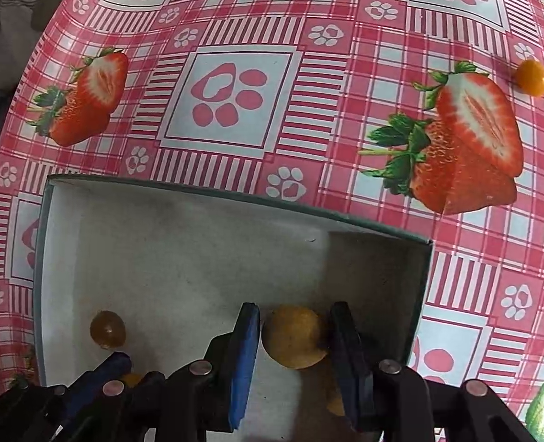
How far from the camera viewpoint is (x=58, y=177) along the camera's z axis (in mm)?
144

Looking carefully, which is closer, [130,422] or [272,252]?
[130,422]

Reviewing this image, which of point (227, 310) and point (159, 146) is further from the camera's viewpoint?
point (159, 146)

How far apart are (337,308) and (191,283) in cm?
7.5

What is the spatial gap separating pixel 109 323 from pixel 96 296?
0.036m

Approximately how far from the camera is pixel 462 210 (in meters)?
0.116

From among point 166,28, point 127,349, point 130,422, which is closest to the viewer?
point 130,422

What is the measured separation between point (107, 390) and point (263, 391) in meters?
0.085

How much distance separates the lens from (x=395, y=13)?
0.135 metres

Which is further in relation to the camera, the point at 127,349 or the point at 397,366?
the point at 127,349

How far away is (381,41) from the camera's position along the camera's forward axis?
5.34 inches

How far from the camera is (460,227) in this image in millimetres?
116

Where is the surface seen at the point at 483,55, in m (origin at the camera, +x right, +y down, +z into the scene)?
(0.118, -0.098, 0.117)

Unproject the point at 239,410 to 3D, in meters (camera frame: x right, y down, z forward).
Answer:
(-0.010, 0.052, 0.069)

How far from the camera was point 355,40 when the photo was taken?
0.139 m

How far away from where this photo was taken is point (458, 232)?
0.380 feet

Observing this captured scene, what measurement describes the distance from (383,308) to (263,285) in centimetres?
5.6

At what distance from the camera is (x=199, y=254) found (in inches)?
5.74

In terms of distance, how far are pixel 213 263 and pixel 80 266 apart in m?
0.110

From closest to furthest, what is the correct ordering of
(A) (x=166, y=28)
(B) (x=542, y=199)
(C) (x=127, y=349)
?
(B) (x=542, y=199), (C) (x=127, y=349), (A) (x=166, y=28)

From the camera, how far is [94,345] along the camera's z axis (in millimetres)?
165

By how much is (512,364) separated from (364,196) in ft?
0.390

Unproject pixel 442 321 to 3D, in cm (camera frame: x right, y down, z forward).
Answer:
(7.8, 4.5, 11.3)
